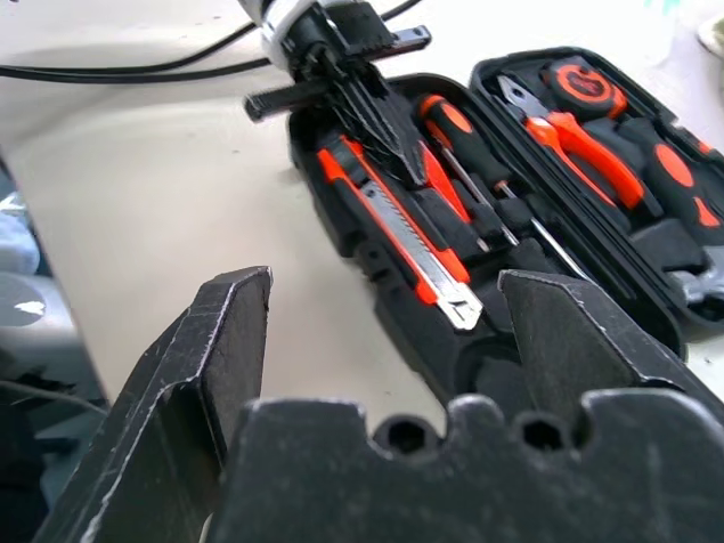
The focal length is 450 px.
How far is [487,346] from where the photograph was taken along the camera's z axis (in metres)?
0.217

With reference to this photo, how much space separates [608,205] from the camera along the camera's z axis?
0.895ft

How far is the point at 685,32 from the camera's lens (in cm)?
42.9

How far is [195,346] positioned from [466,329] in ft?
0.557

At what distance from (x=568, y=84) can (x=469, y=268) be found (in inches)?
7.31

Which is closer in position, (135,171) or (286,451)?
(286,451)

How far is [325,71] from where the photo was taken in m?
0.248

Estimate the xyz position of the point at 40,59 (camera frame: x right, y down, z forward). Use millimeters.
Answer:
(-223, -147, 305)

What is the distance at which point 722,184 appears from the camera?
11.99 inches

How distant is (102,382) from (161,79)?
0.714 ft

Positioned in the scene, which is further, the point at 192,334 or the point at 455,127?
the point at 455,127

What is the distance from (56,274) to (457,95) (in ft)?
0.885

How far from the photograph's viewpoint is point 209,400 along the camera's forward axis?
2.43 inches

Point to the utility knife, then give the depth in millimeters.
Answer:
[398, 233], 244 millimeters

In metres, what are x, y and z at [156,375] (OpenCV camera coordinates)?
(-0.028, 0.014, 0.061)

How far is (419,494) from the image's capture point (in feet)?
0.151

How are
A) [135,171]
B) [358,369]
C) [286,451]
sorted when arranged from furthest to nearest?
[135,171] > [358,369] > [286,451]

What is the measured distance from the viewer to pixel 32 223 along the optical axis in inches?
9.29
